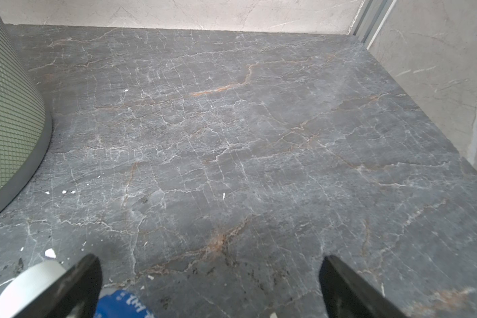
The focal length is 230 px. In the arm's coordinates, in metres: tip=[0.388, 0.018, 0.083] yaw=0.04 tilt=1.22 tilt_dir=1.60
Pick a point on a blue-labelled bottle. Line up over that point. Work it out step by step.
Blue-labelled bottle: at (128, 314)
Spot straight below the gripper: (203, 300)
Error right in the picture ≈ -0.036 m
Error up in the picture ≈ -0.014 m
Picture right, in the arm's axes = (cos(yaw), sin(yaw)) = (cos(0.04), sin(0.04)) = (0.999, 0.040)
Picture up, in the arm's axes = (-sin(yaw), cos(yaw)) = (-0.040, 0.999)
Move = error right * picture right + error up * picture up = -0.036 * (0.999, 0.040) + (-0.014) * (-0.040, 0.999) = (-0.035, -0.015) m
Goal = tip + move = (0.388, 0.018) + (-0.035, -0.015) = (0.353, 0.003) m
Distance to move = sqrt((-0.035)^2 + (-0.015)^2) = 0.038 m
Lined up before the move (within 0.02 m)? 0.038 >= 0.02, so no
